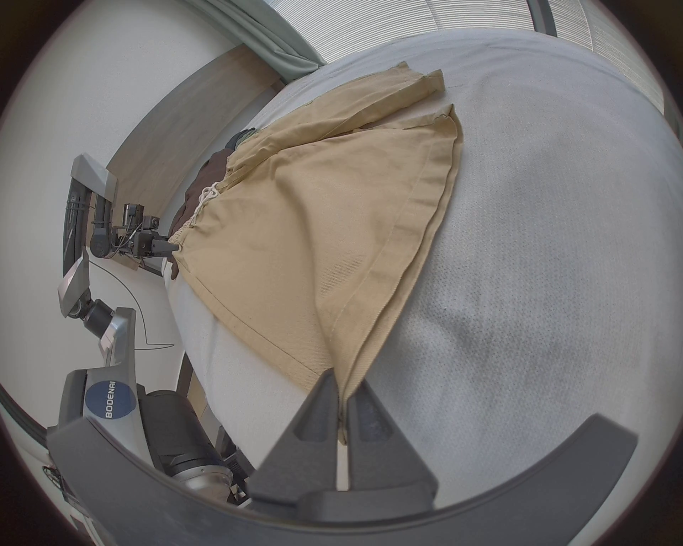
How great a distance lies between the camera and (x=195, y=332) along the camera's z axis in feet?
0.721

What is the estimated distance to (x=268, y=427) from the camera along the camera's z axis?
0.110 m

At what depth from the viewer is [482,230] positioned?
0.284 ft

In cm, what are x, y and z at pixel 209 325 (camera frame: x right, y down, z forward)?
(-16.9, 6.6, 20.1)

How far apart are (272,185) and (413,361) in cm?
23.8

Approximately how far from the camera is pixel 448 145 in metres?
0.109

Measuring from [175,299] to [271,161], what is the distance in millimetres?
382

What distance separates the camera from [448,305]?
0.085 metres

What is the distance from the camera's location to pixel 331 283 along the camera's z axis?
113 mm

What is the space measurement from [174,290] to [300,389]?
47.5cm

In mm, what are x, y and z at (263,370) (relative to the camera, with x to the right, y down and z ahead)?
(-62, 77, 130)

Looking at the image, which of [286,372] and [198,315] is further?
[198,315]

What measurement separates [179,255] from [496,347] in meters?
0.419

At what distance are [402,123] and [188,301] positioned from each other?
411mm

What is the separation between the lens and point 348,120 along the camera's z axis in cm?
17.6

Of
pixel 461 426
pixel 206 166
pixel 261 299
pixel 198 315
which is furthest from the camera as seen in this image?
pixel 206 166

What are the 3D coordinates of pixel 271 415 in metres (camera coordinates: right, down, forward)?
(-0.052, 0.107, 0.113)

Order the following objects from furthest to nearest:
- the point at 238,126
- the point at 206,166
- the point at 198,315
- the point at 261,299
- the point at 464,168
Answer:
1. the point at 238,126
2. the point at 206,166
3. the point at 198,315
4. the point at 261,299
5. the point at 464,168

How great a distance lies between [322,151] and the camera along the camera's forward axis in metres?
0.177

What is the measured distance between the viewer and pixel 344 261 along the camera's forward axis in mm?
113

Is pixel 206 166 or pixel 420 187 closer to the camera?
pixel 420 187

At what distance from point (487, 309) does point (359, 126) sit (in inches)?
8.79

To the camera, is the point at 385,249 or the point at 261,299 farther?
the point at 261,299
